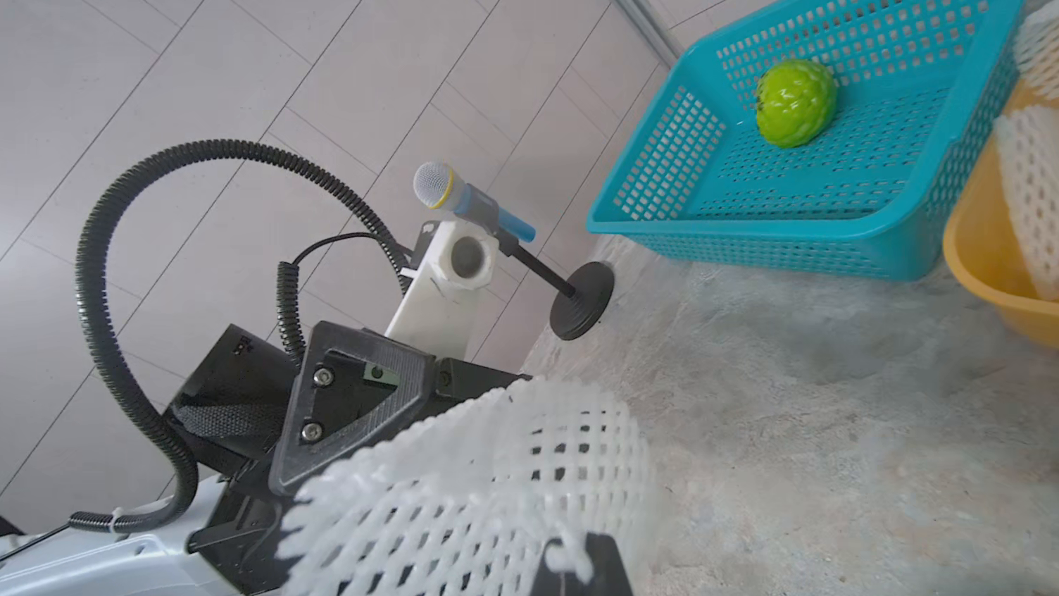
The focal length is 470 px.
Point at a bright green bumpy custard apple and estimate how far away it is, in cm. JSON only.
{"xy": [795, 93], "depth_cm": 45.1}
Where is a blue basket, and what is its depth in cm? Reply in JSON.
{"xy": [842, 204], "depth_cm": 42.3}
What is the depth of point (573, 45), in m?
0.745
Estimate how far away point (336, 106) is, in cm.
62.9
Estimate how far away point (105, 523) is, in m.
0.296
